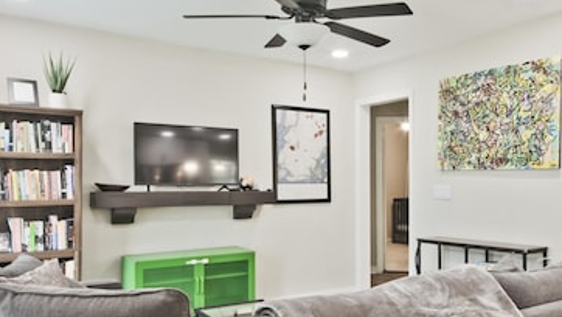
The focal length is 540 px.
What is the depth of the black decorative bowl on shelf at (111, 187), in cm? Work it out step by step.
Opposite edges: (93, 184), (129, 187)
Physical span ≈ 28.7 cm
Apparent span = √((129 - 93)² + (187 - 184)²) = 36 px
Distance = focal length · physical span / apparent span = 540 · 28.7 / 36 = 430.5 cm
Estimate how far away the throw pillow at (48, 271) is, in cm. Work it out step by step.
Opposite edges: (3, 279), (83, 285)
Physical span ≈ 34.3 cm
Apparent span = √((83 - 3)² + (285 - 279)²) = 80 px
Distance = focal length · physical span / apparent span = 540 · 34.3 / 80 = 231.5 cm
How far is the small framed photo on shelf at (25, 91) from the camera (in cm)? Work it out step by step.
Opposite edges: (7, 91), (38, 91)
Physical span ≈ 22.8 cm
Apparent span = 38 - 7 = 31 px
Distance = focal length · physical span / apparent span = 540 · 22.8 / 31 = 397.2 cm
